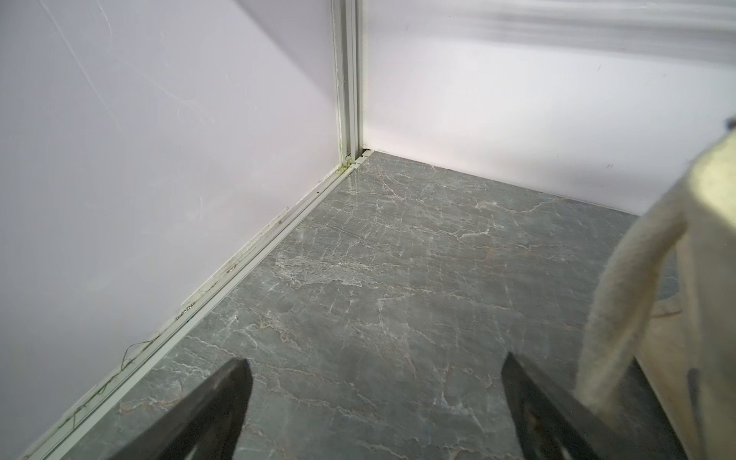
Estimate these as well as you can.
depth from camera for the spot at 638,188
The spot at 638,188 sits about 35.3 centimeters away.
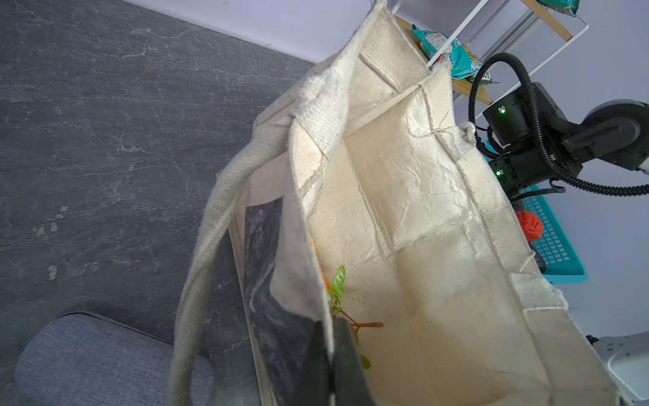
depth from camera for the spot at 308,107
The spot at 308,107 sits about 10.8 centimeters away.
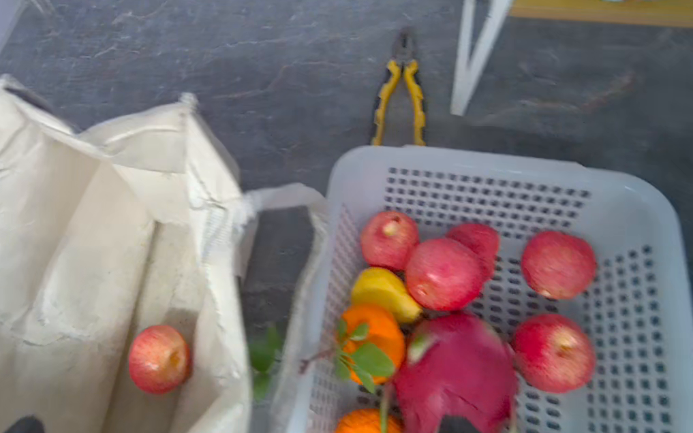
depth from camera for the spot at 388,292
The spot at 388,292 sits about 44.1 centimeters away.
